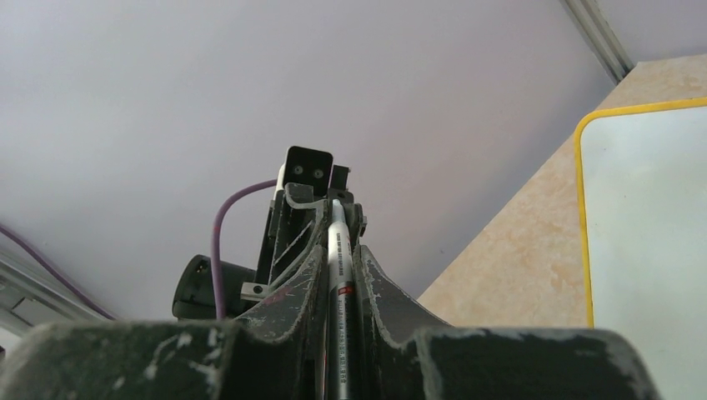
Input: The whiteboard near (641, 147) closer than 0.2 metres to the fingertips? Reply YES or NO.
Output: NO
Input: my fingertips and the yellow strip near (688, 103): how far apart (m)? Digits only.
Output: 0.245
